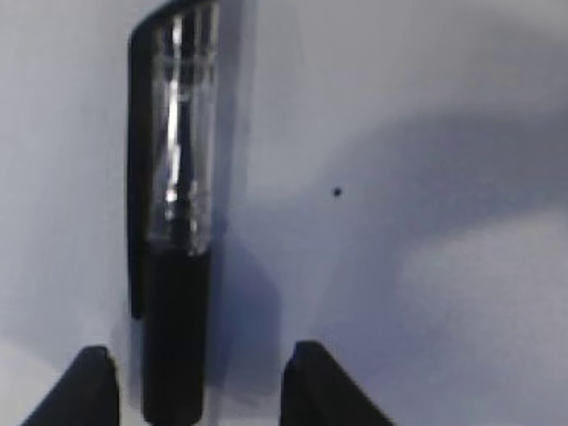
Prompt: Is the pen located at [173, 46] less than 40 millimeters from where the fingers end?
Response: no

